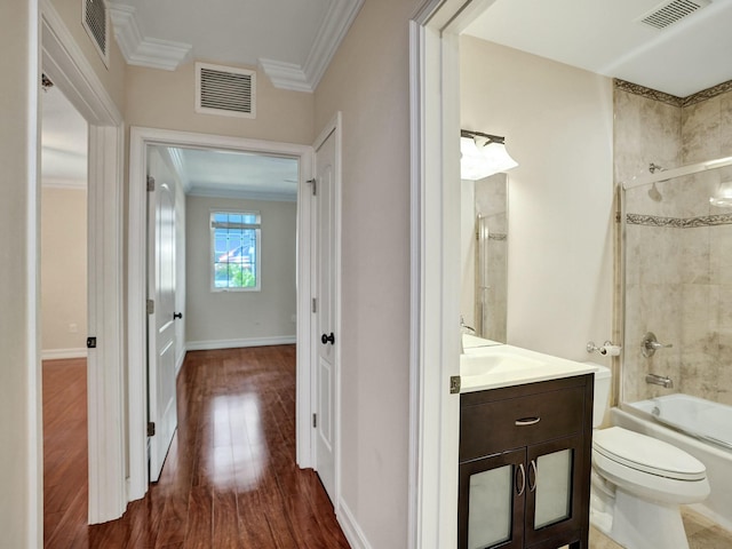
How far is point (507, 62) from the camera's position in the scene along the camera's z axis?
87.0 inches

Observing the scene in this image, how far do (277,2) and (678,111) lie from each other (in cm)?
288

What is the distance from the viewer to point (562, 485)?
1621mm

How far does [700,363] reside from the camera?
2613 millimetres

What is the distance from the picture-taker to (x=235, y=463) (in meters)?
2.59

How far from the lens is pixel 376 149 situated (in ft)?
5.04

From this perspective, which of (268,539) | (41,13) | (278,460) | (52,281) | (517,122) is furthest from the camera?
(52,281)

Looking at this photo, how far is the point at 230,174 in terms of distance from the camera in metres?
5.14

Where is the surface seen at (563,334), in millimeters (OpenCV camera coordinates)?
(1219, 371, 2348)

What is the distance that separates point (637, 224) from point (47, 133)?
5072 mm

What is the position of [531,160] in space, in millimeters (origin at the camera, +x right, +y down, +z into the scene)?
(990, -682, 2277)

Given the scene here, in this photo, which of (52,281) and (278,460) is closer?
(278,460)

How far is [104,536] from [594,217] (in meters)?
3.27

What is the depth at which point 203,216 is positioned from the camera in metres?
6.18

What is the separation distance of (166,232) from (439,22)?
7.78ft

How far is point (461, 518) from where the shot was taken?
1.36 m

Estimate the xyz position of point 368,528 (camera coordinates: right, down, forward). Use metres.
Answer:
(0.01, 1.09, 1.62)

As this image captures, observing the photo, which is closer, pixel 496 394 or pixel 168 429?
pixel 496 394

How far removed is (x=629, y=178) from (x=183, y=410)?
4097 millimetres

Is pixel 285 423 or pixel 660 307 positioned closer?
pixel 660 307

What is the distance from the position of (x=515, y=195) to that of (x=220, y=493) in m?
2.47

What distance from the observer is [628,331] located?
8.24 ft

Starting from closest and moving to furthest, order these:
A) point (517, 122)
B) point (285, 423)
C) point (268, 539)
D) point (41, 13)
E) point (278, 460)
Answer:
point (41, 13), point (268, 539), point (517, 122), point (278, 460), point (285, 423)
